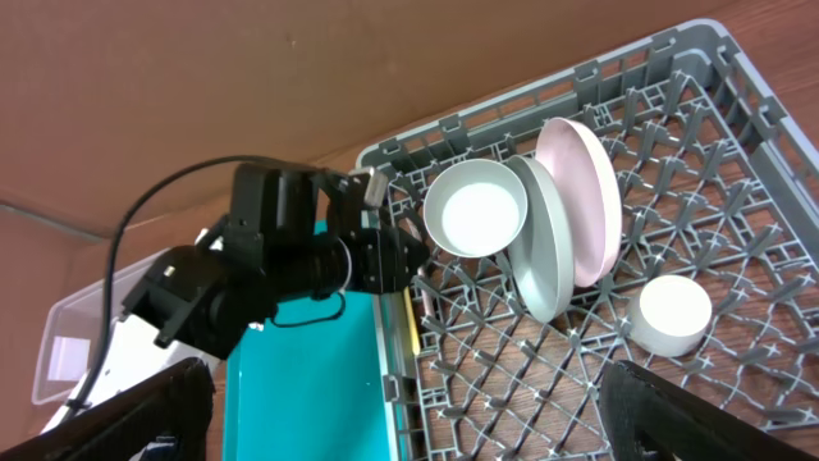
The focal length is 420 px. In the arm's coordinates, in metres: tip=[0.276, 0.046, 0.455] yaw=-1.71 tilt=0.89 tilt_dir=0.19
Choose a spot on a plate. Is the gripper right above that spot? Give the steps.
Plate: pixel (541, 255)
Going straight down, the gripper lands at: (548, 400)
Offset right in the picture: about 0.015 m
Offset up in the picture: about 0.154 m
Picture right, in the arm's axes = (cos(yaw), sin(yaw)) = (cos(-1.71), sin(-1.71)) = (-0.139, -0.990)
Picture up, in the arm's axes = (-sin(yaw), cos(yaw)) = (0.990, -0.139)
Move = offset right * picture right + offset up * picture up = 0.015 * (-0.139, -0.990) + 0.154 * (0.990, -0.139) = (0.150, -0.036) m
Goal = tip + move = (0.276, 0.046) + (0.150, -0.036) = (0.426, 0.010) m
Distance to move = sqrt(0.150^2 + (-0.036)^2) = 0.154 m
Lined up (within 0.02 m)? 0.154 >= 0.02, so no
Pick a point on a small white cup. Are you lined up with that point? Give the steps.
Small white cup: pixel (669, 309)
Going straight down, the gripper lands at: (548, 400)
Offset right in the picture: about 0.124 m
Offset up in the picture: about 0.077 m
Picture right, in the arm's axes = (cos(yaw), sin(yaw)) = (cos(-1.71), sin(-1.71)) = (-0.139, -0.990)
Picture up, in the arm's axes = (-sin(yaw), cos(yaw)) = (0.990, -0.139)
Move = offset right * picture right + offset up * picture up = 0.124 * (-0.139, -0.990) + 0.077 * (0.990, -0.139) = (0.059, -0.133) m
Goal = tip + move = (0.276, 0.046) + (0.059, -0.133) = (0.335, -0.087) m
Distance to move = sqrt(0.059^2 + (-0.133)^2) = 0.145 m
Lined up (within 0.02 m)? 0.145 >= 0.02, so no
